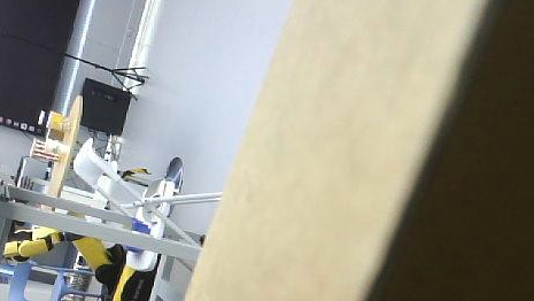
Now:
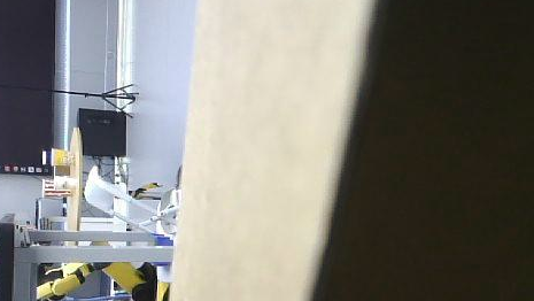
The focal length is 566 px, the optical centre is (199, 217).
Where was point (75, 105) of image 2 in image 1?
[83, 73]
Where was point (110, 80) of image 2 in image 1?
[123, 58]
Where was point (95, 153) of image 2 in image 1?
[92, 125]
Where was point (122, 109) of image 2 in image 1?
[128, 89]
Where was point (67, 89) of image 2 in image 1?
[79, 55]
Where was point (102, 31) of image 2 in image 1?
[127, 8]
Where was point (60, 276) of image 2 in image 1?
[29, 238]
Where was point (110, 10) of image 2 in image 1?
out of view
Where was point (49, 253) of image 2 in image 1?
[25, 212]
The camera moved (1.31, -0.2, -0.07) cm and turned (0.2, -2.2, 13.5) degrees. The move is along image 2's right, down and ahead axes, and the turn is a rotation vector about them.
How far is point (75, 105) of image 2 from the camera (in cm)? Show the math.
In image 1: (83, 73)
Lens distortion: small
With the camera's turn undone = (83, 73) rotated by (-0.2, 2.2, -13.5) degrees = (76, 104)
Shift in x = 76 - 75 = 1 px, too small to triangulate
Depth by eye ≈ 463.9 cm
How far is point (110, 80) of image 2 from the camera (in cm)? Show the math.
In image 1: (123, 58)
Lens distortion: small
With the camera's turn undone = (123, 58) rotated by (-0.2, 2.2, -13.5) degrees = (110, 80)
Shift in x = 110 - 110 = 0 px, too small to triangulate
Depth by eye ≈ 470.3 cm
